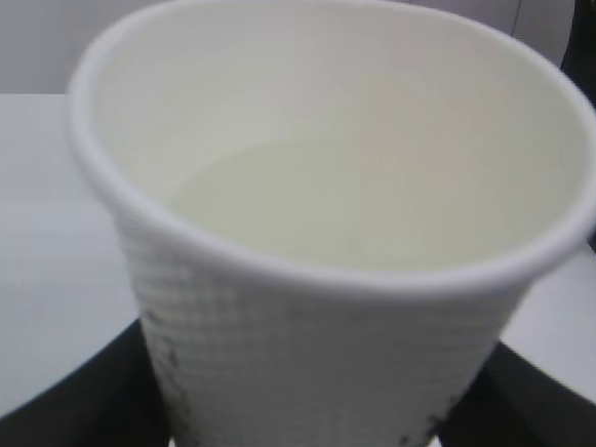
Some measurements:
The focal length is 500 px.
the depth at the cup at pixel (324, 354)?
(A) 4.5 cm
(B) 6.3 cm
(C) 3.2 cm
B
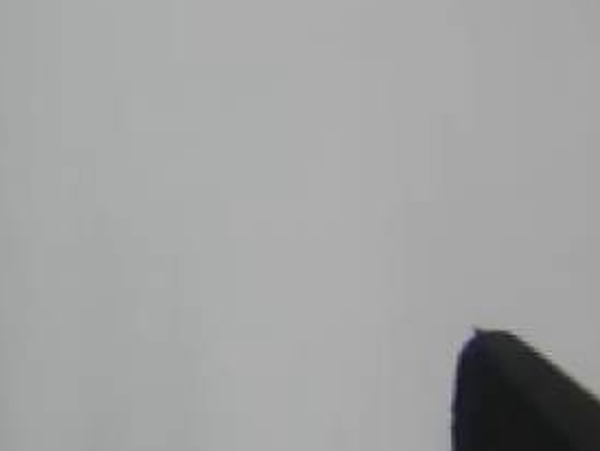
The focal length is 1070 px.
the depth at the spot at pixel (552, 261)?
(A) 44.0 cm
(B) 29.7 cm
A
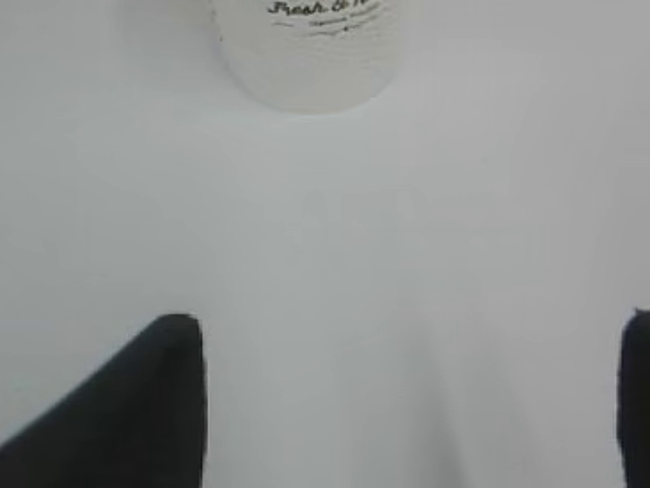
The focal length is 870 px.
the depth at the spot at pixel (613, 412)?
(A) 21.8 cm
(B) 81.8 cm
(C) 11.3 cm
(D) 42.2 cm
A
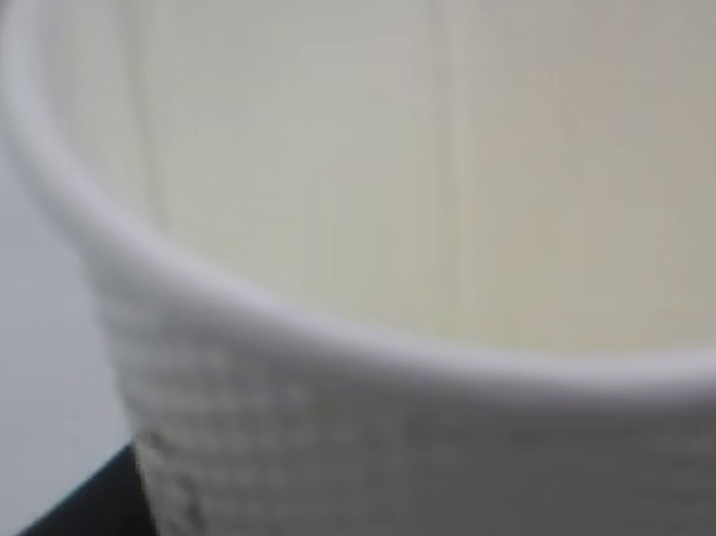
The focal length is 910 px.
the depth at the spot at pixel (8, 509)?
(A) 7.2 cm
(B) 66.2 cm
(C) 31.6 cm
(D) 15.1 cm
C
